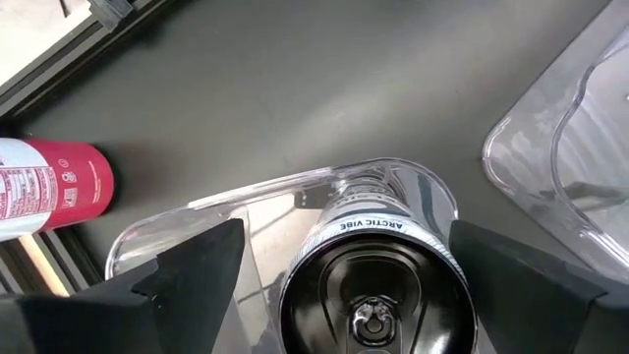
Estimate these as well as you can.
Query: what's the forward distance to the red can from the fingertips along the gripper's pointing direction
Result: 0.099 m
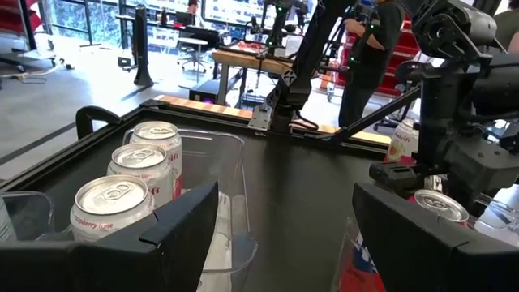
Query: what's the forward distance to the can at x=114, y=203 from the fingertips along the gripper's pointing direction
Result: 0.091 m
